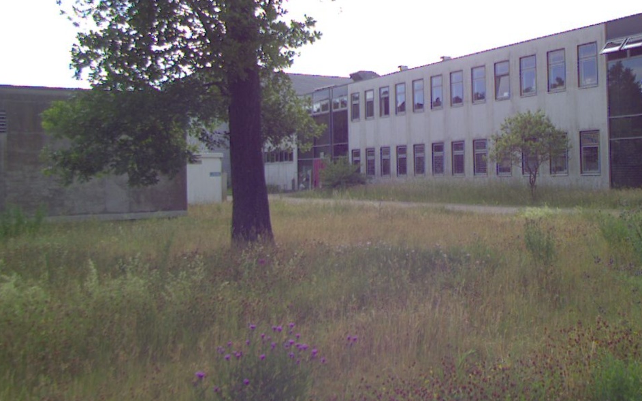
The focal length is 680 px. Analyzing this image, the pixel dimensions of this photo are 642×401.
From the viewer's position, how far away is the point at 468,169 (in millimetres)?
38021

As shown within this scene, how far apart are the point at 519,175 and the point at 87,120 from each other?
2634 cm

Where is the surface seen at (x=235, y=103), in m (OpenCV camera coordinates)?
(-1.44, -1.62, 11.74)

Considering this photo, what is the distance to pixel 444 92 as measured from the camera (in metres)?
39.6

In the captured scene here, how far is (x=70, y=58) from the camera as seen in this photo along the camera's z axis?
1103 cm

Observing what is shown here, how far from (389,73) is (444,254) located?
3754 centimetres

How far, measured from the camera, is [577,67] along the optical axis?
101 ft

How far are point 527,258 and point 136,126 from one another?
7699 mm

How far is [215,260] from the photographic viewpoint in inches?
342

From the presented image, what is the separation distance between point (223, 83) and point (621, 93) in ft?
80.8

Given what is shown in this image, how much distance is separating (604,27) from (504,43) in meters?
6.48

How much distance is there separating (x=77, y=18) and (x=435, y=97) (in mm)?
29479

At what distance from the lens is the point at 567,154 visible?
3148 centimetres

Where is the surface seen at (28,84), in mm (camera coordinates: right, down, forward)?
(-8335, -3262, 20258)

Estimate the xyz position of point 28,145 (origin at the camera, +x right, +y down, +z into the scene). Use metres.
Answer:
(-8.37, -1.58, 20.43)

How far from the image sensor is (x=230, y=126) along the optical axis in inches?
466

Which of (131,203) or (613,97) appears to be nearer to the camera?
(131,203)

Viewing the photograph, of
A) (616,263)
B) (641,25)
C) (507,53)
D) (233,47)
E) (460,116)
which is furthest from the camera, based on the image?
(460,116)

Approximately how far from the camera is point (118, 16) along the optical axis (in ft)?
37.9

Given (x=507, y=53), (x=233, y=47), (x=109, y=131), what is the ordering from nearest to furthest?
(x=233, y=47) → (x=109, y=131) → (x=507, y=53)

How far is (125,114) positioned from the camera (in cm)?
1091

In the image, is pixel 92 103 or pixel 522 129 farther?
pixel 522 129

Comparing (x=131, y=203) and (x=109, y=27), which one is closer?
(x=109, y=27)
